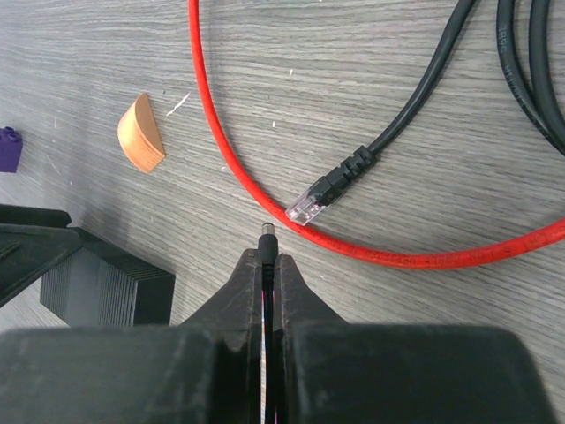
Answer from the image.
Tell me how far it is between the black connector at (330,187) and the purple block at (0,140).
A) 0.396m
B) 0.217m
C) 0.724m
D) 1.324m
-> A
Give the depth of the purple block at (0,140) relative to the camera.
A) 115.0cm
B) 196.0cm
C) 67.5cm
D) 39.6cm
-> D
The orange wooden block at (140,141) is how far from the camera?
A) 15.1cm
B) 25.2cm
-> B
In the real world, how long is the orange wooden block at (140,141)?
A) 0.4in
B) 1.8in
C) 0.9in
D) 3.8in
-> B
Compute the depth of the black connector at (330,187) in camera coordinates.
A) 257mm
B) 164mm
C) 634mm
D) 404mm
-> B
